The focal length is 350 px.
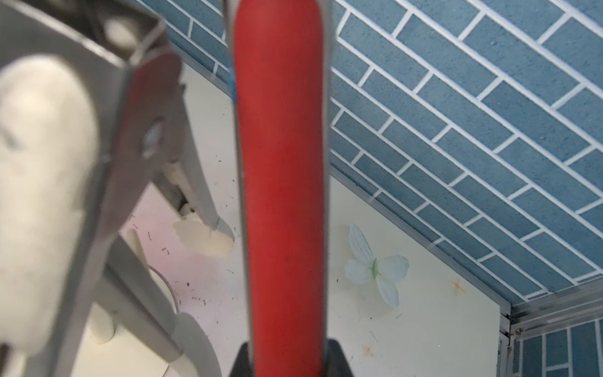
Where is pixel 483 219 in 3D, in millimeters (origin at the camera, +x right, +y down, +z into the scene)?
(258, 38, 531)

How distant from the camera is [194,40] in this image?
0.58 meters

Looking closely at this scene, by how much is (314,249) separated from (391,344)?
48.7 cm

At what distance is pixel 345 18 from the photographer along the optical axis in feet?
1.48

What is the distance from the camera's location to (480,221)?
1.752 feet

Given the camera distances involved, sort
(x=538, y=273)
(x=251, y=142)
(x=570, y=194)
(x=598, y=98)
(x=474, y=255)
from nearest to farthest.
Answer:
(x=251, y=142) → (x=598, y=98) → (x=570, y=194) → (x=538, y=273) → (x=474, y=255)

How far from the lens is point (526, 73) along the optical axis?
395mm

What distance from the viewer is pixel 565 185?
44.6 cm

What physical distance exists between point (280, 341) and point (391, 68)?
0.45m

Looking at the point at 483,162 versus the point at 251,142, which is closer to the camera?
the point at 251,142

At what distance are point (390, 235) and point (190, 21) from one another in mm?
463

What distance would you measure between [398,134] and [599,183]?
22.9 cm

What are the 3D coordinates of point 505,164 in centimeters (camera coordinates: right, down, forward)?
(25.6, -3.2, 46.6)

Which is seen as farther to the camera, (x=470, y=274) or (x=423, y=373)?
(x=470, y=274)

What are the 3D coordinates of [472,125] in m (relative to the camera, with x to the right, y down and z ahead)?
(0.214, -0.077, 0.457)

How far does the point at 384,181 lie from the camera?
0.58m

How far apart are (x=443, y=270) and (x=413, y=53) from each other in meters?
0.33

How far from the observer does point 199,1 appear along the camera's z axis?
53.1 centimetres

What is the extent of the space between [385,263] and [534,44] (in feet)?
1.07

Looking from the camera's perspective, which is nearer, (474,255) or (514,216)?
(514,216)

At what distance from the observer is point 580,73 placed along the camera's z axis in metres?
0.37

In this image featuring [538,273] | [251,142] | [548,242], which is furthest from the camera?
[538,273]

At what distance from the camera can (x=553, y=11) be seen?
0.35 metres
